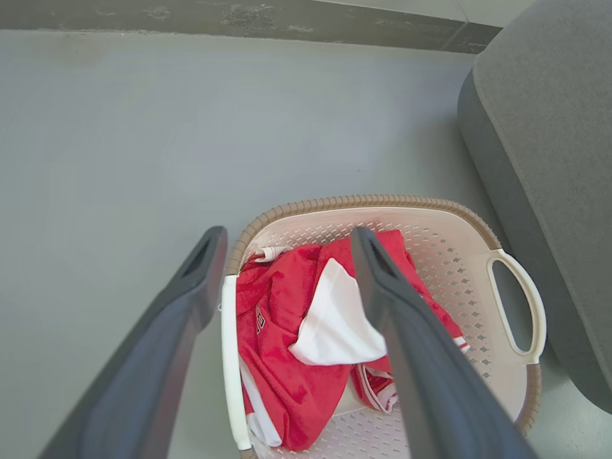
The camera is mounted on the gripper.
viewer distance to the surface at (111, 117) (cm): 37.0
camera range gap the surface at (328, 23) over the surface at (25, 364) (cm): 25.9
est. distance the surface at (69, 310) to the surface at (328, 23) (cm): 56.5
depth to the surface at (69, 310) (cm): 29.1
